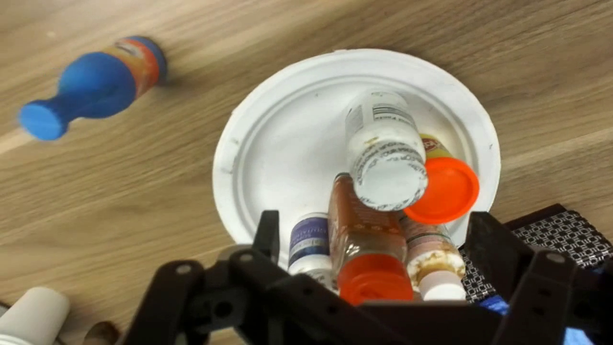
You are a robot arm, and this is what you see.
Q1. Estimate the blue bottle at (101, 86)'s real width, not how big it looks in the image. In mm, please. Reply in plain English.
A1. A gripper closing on the blue bottle at (101, 86) needs an opening of about 32 mm.

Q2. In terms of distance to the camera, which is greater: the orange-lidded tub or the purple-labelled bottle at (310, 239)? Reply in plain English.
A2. Of the pair the orange-lidded tub and the purple-labelled bottle at (310, 239), the one farther out is the purple-labelled bottle.

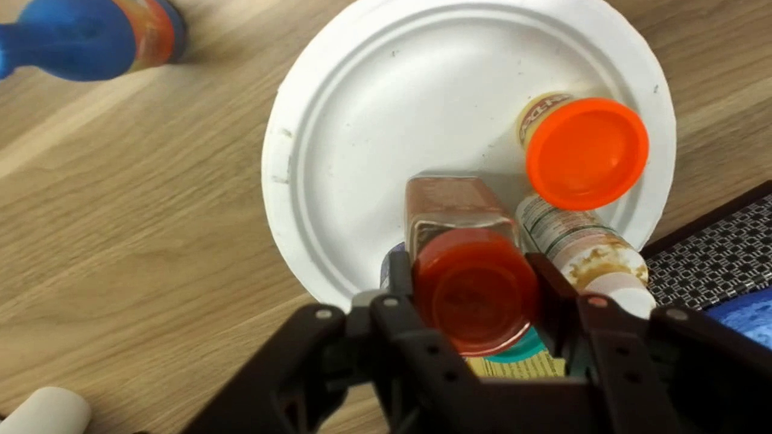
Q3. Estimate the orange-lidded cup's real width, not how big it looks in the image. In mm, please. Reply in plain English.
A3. A gripper closing on the orange-lidded cup needs an opening of about 53 mm.

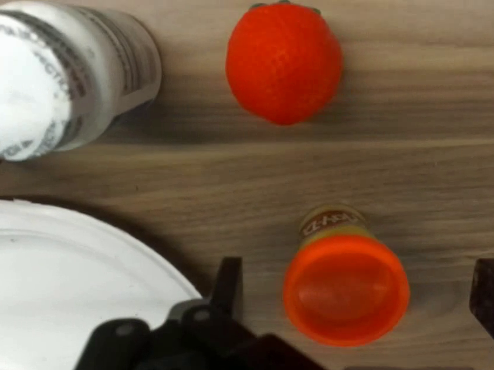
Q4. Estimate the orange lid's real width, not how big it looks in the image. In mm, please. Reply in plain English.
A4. A gripper closing on the orange lid needs an opening of about 50 mm.

